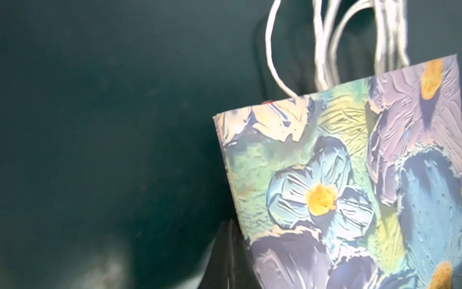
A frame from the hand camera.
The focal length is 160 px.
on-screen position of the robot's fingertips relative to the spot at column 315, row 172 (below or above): Below.
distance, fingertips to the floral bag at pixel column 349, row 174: 3.2 in.
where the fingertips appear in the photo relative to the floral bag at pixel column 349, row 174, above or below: Below.
